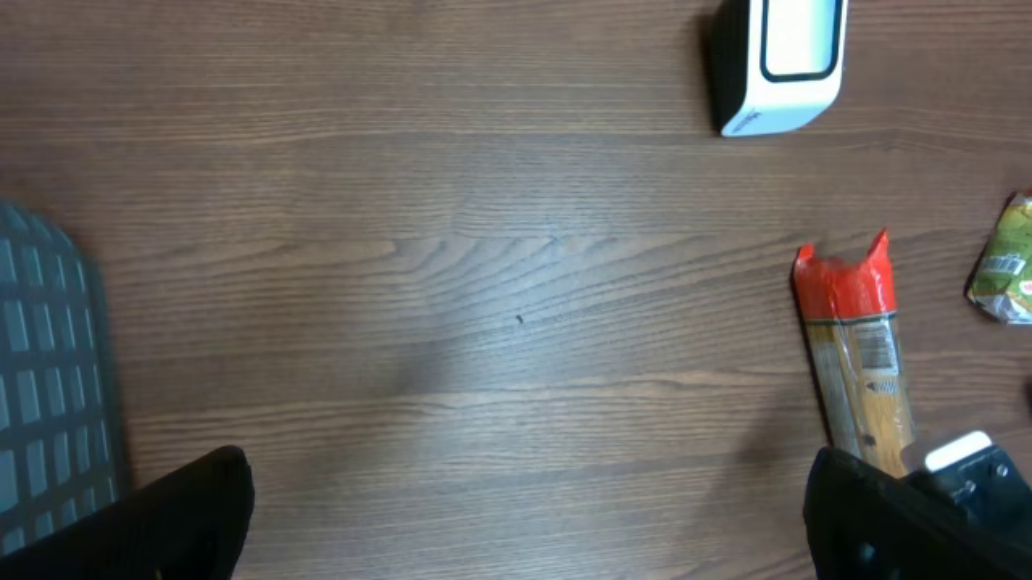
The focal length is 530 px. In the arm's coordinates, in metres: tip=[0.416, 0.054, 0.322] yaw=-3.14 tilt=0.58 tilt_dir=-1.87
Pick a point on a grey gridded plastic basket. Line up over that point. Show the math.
Grey gridded plastic basket: at (62, 456)
Where the gripper would land: (436, 372)
Error right in the picture ≈ -0.205 m
Error up in the picture ≈ -0.041 m
Picture right, in the arm's axes = (cos(yaw), sin(yaw)) = (cos(-3.14), sin(-3.14)) = (-1.000, -0.002)
Picture up, in the arm's axes = (-sin(yaw), cos(yaw)) = (0.002, -1.000)
Move = error right * picture right + error up * picture up = -0.205 * (-1.000, -0.002) + (-0.041) * (0.002, -1.000) = (0.205, 0.041) m
New position = tip + move = (0.416, 0.054) + (0.205, 0.041) = (0.621, 0.095) m
Distance to move = sqrt(0.205^2 + 0.041^2) = 0.209 m
Already lined up (within 0.02 m)? 0.209 >= 0.02, so no
